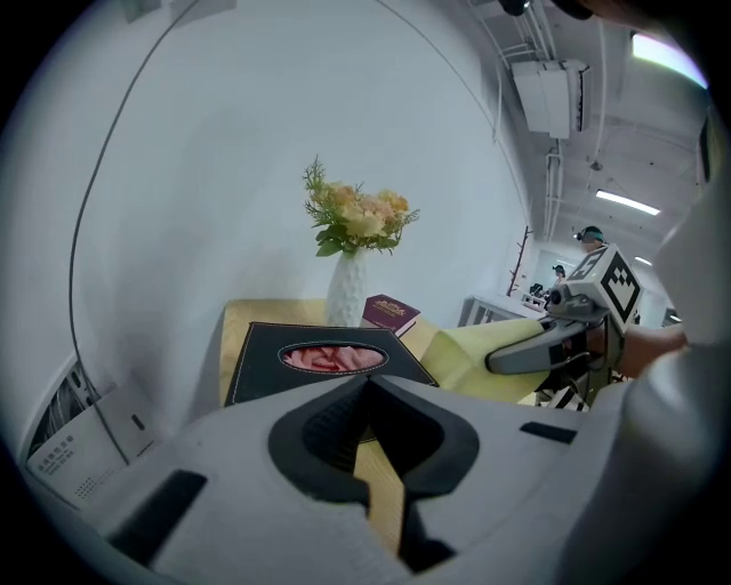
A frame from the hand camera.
I'd like the distance from the camera to the box @ [326, 355]. In centimetres, please. Roughly is fine. Number only. Answer: 19
How far is the surface at [233, 320] from me, looking through this camera? In centimetres, please. Roughly is fine. Number only. Answer: 32
How far do you reckon the box @ [326, 355] is from the surface at [232, 311]? In centimetres, please. Roughly is fine. Number only. Answer: 31
